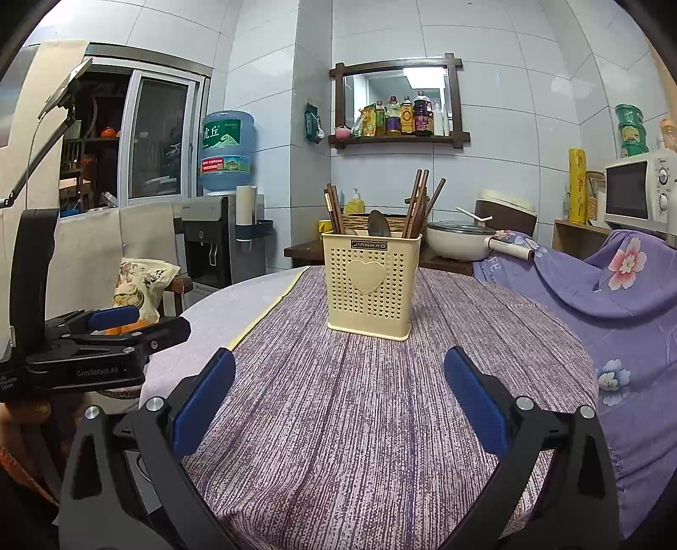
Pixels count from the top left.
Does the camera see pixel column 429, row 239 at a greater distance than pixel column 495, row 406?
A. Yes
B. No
A
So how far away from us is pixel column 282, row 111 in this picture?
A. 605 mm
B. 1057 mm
B
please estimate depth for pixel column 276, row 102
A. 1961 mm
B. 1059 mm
B
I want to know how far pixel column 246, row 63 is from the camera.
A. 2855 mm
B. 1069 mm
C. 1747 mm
B
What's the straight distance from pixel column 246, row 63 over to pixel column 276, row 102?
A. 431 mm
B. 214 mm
A
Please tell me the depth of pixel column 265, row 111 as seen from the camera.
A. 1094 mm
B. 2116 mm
A
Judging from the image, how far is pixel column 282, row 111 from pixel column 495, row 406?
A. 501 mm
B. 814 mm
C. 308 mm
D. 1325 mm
D
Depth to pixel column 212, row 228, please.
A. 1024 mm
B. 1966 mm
A
